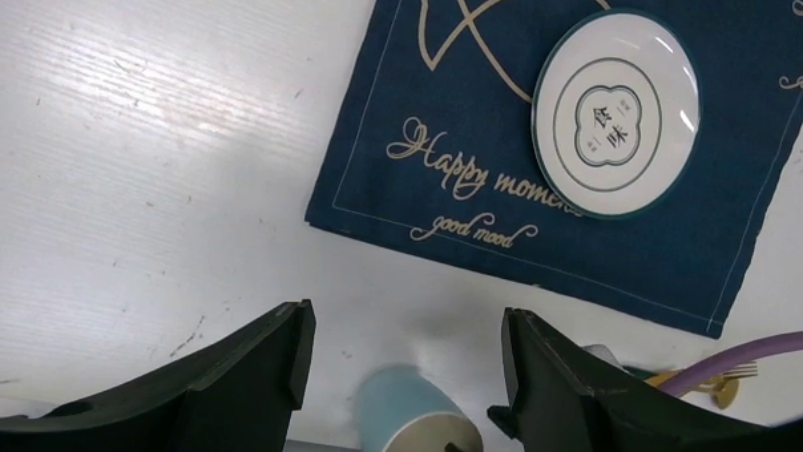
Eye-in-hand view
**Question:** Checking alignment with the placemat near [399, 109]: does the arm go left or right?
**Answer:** Left

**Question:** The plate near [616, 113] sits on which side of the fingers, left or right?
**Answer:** Right

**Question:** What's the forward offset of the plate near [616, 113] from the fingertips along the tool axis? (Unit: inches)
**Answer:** Approximately 12.5 in

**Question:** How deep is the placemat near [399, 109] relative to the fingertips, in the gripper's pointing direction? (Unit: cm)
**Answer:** Approximately 26.8 cm

